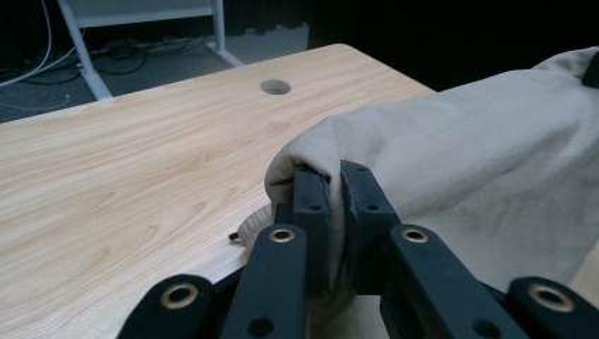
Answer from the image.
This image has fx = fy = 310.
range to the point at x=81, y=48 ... 1.50 m.
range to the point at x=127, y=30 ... 1.91 m.
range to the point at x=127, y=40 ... 1.93 m.
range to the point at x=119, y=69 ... 1.70 m.
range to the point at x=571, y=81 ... 0.21 m.
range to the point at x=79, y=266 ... 0.25 m.
